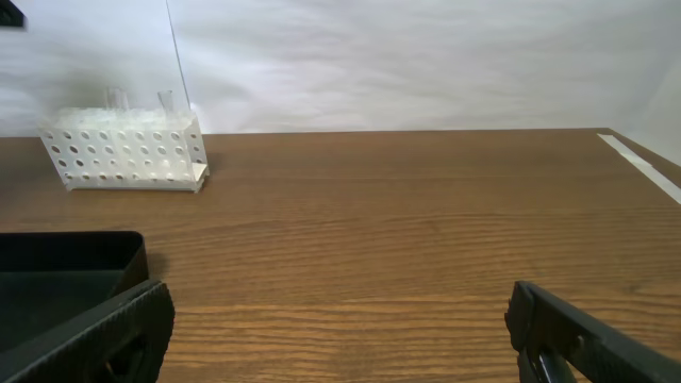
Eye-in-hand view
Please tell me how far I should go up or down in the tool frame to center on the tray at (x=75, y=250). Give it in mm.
The gripper should go 129 millimeters down.
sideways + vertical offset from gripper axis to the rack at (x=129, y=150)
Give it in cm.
Move 27.0 centimeters left and 8.4 centimeters down.
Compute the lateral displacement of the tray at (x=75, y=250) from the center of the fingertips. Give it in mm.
About 255 millimeters left.
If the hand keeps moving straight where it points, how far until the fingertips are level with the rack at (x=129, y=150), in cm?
The rack at (x=129, y=150): 33.2 centimeters.
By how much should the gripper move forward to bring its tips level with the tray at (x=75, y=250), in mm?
About 186 millimeters, forward only.
